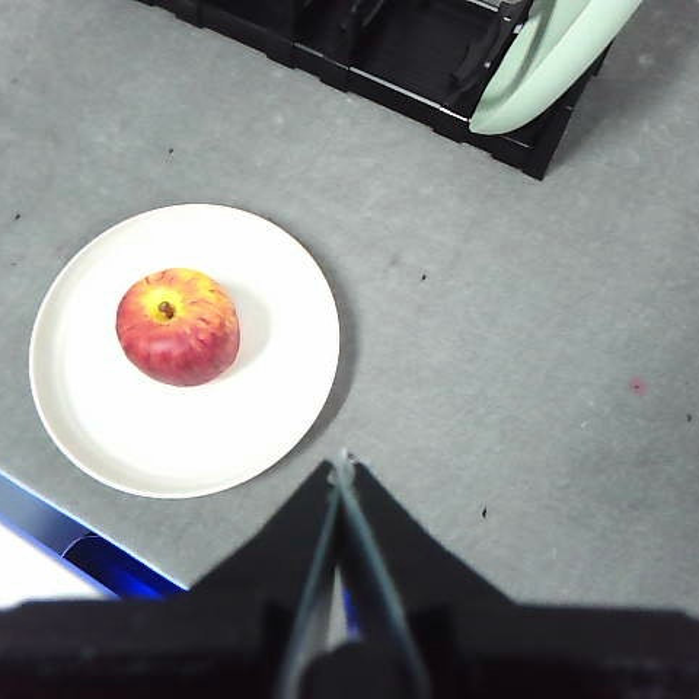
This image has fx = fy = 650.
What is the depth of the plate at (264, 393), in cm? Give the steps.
Actual size ~ 20.1 cm
Edges: (42, 422), (325, 281)
Size in the image = sqrt((325 - 42)**2 + (422 - 281)**2) = 316 px
Distance from the camera = focal length * actual size / size in the image = 650 * 20.1 / 316 = 41.3 cm
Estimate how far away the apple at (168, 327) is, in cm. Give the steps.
Actual size ~ 7.2 cm
Edges: (117, 327), (239, 327)
Size in the image = 239 - 117 = 122 px
Distance from the camera = focal length * actual size / size in the image = 650 * 7.2 / 122 = 38.4 cm
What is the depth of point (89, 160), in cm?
50.1
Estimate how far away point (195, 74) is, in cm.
52.4
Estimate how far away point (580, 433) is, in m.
0.429
